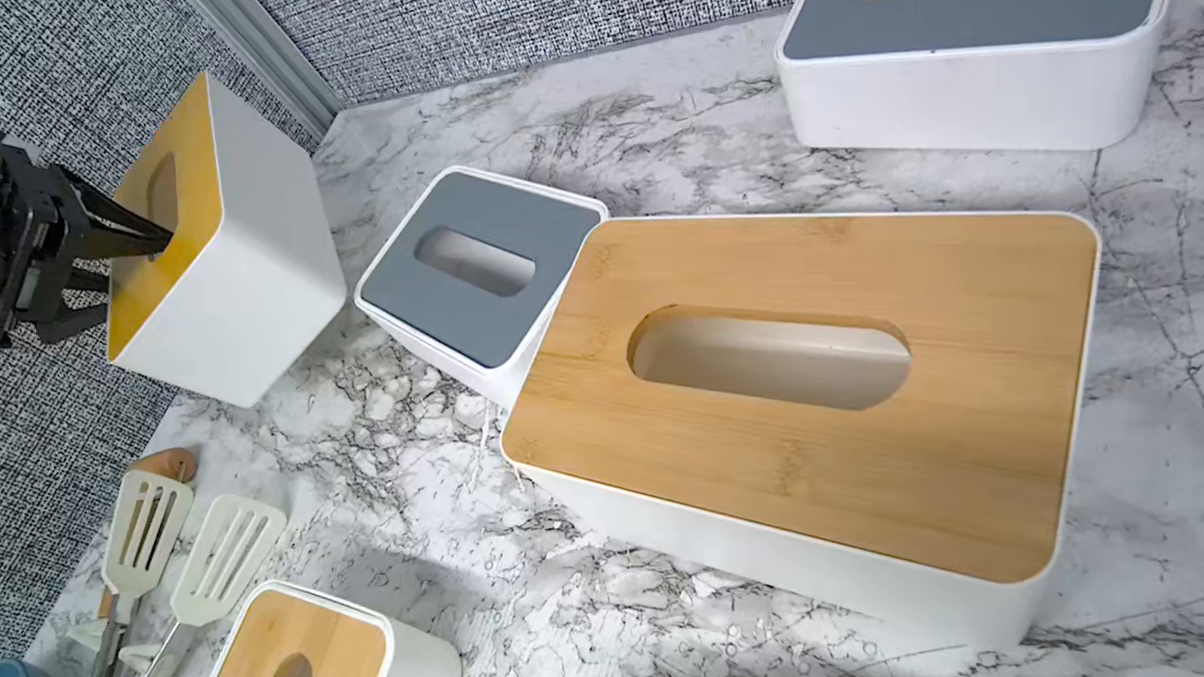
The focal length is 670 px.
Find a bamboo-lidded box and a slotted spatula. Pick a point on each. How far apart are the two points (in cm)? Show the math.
Bamboo-lidded box: at (794, 409), depth ≈ 24.6 cm
Slotted spatula: at (242, 529), depth ≈ 51.2 cm
Offset in the image plane ≈ 35.0 cm
Depth offset = 51.2 - 24.6 = 26.6 cm
Total distance = √(offset in the image plane² + depth offset²) = √(35.0² + 26.6²) = 44.0 cm
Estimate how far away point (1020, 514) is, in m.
0.20
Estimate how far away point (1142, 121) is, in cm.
34.1
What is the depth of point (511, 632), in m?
0.38
